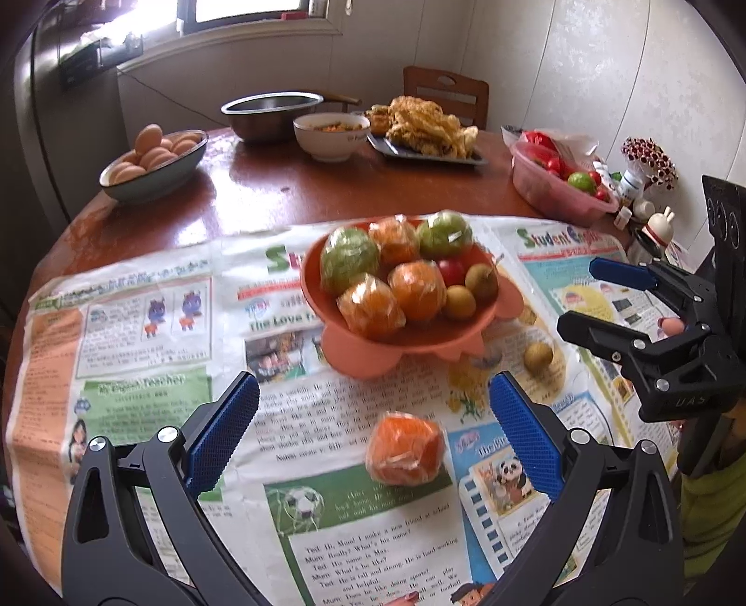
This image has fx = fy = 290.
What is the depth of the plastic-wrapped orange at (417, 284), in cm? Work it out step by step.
Actual size ≈ 4.1 cm
Edges: (407, 263), (433, 317)
Apparent size = sqrt((433 - 407)^2 + (317 - 263)^2) = 60 px
Depth = focal length * actual size / apparent size = 290 * 4.1 / 60 = 19.8 cm
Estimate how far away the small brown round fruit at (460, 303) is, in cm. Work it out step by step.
Actual size ≈ 2.5 cm
Edges: (458, 320), (463, 286)
Apparent size = sqrt((463 - 458)^2 + (320 - 286)^2) = 34 px
Depth = focal length * actual size / apparent size = 290 * 2.5 / 34 = 21.3 cm
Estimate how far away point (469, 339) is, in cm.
17.6
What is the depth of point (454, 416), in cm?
16.8
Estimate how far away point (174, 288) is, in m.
0.200
